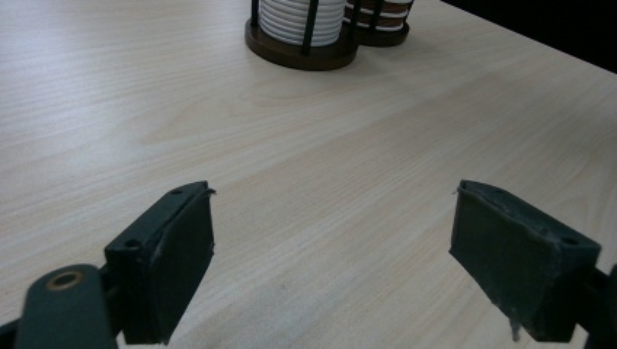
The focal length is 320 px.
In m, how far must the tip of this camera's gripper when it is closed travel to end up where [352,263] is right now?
0.05

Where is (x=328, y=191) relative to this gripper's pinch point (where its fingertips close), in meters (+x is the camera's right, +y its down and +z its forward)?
(0.001, 0.002, 0.063)

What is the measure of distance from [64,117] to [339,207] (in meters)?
0.17

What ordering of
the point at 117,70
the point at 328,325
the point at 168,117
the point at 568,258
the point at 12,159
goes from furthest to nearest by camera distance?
the point at 117,70, the point at 168,117, the point at 12,159, the point at 328,325, the point at 568,258

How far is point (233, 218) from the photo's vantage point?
15.3 centimetres

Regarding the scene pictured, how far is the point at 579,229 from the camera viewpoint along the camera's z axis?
0.19 m

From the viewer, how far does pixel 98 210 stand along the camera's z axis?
144mm

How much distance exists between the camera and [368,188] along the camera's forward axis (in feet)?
0.60

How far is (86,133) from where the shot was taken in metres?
0.18

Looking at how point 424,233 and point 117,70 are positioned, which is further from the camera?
point 117,70

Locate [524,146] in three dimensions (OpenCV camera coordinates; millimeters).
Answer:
(167, -22, 242)

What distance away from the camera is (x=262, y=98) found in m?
0.23

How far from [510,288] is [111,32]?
0.32 metres

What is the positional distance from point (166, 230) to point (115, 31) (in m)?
0.28

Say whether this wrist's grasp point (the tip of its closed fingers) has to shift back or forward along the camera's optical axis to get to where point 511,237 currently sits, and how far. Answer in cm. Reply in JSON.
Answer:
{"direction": "back", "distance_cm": 4.0}

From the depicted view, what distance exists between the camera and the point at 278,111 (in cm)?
22.2

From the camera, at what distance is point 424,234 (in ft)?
0.54

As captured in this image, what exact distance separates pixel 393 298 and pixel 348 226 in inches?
1.59

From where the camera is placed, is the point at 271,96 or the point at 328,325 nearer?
the point at 328,325

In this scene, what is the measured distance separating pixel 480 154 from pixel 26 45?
0.34 metres

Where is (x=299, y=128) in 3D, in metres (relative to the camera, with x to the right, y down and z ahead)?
(-0.006, -0.031, 0.212)

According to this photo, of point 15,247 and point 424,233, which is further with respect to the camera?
point 424,233

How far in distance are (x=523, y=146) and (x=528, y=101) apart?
3.38 inches

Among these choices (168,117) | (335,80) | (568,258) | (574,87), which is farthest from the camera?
(574,87)

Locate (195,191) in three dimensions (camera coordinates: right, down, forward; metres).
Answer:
(-0.031, 0.004, 0.086)

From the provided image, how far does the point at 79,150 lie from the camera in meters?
0.17

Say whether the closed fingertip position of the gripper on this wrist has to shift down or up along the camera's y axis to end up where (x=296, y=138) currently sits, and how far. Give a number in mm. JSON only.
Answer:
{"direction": "up", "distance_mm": 31}
